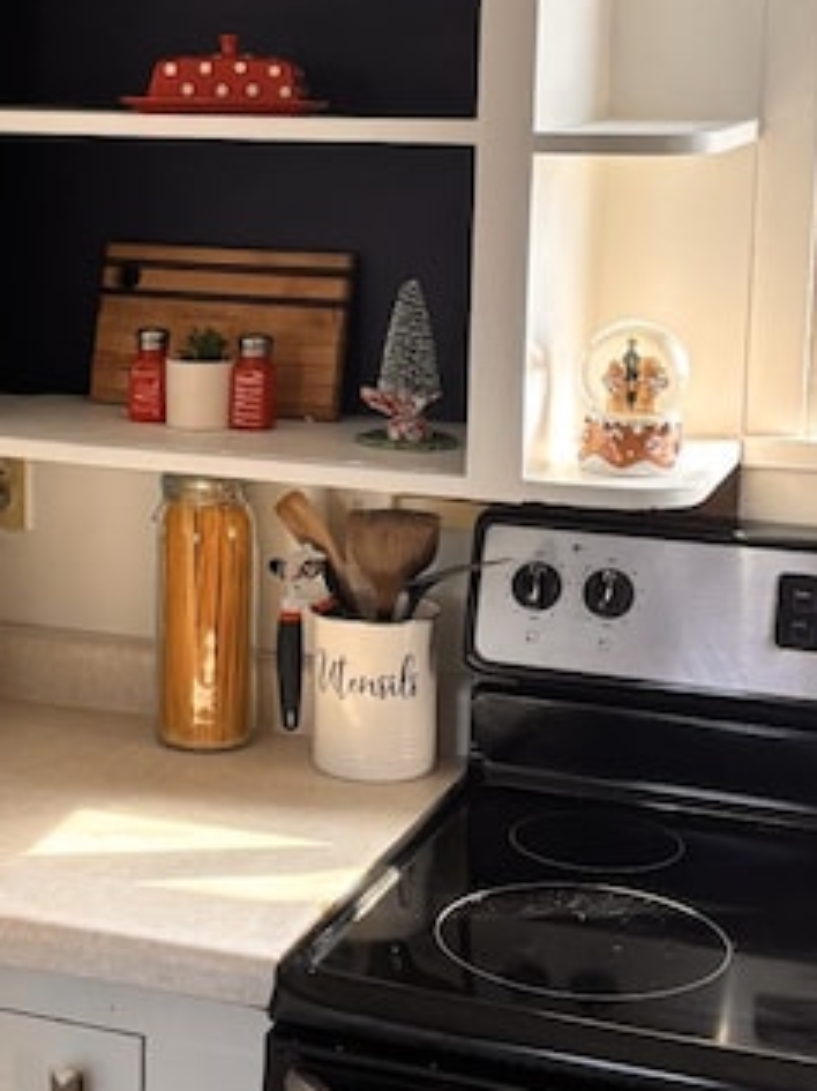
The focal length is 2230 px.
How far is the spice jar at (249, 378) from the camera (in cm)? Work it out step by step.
Edges: (253, 335), (251, 432)
Actual size ≈ 9.4 cm
Apparent size = sqrt((253 - 251)^2 + (432 - 335)^2) = 97 px
Depth = focal length * actual size / apparent size = 2230 * 9.4 / 97 = 216.1 cm
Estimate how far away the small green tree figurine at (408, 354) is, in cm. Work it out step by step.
Edges: (405, 281), (437, 448)
Actual size ≈ 15.9 cm
Apparent size = sqrt((437 - 405)^2 + (448 - 281)^2) = 170 px
Depth = focal length * actual size / apparent size = 2230 * 15.9 / 170 = 208.6 cm
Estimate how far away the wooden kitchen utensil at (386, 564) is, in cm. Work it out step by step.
Edges: (392, 506), (392, 620)
Actual size ≈ 10.9 cm
Apparent size = 620 - 506 = 114 px
Depth = focal length * actual size / apparent size = 2230 * 10.9 / 114 = 213.2 cm
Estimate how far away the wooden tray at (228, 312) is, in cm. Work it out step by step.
Edges: (94, 320), (349, 340)
Actual size ≈ 25.9 cm
Apparent size = sqrt((349 - 94)^2 + (340 - 320)^2) = 256 px
Depth = focal length * actual size / apparent size = 2230 * 25.9 / 256 = 225.6 cm
